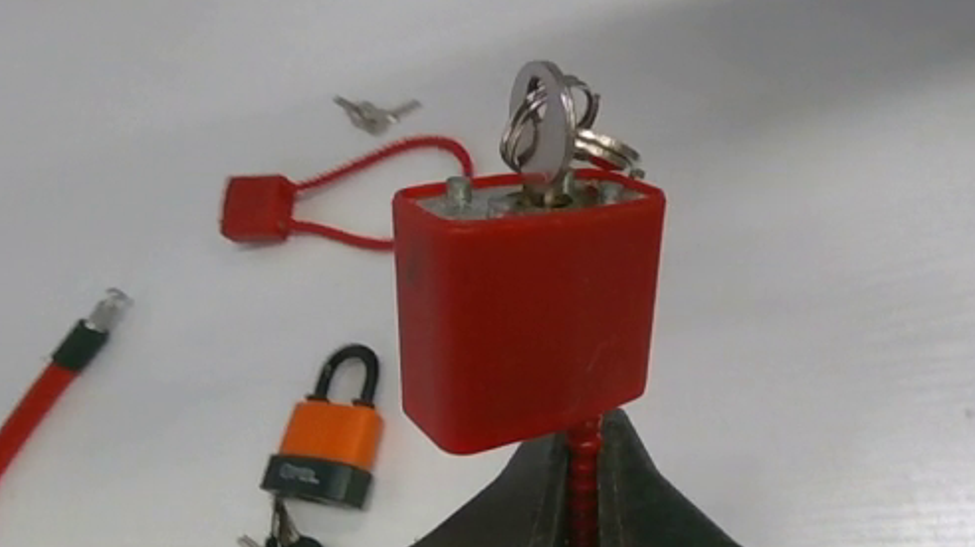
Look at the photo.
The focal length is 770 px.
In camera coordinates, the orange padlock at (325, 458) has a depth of 12.8in.
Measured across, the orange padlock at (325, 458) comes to 1.6in.
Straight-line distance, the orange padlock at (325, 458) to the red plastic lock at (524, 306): 10.4in.
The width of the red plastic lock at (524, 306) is 1.3in.
